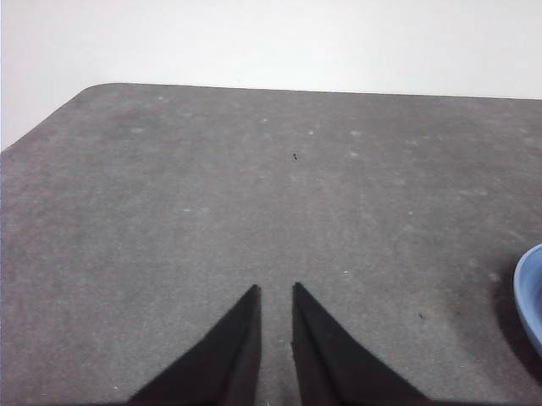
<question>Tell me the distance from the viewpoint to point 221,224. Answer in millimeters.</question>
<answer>Point 221,224 sits about 354 millimeters away.</answer>
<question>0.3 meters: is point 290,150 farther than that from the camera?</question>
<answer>Yes</answer>
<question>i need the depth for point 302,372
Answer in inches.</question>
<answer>It's roughly 4.0 inches from the lens.</answer>
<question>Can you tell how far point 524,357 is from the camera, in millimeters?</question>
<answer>247 millimeters or so.</answer>
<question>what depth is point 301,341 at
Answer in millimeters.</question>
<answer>I'd say 98 millimeters.</answer>
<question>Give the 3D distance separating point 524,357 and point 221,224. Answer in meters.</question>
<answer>0.249 meters</answer>
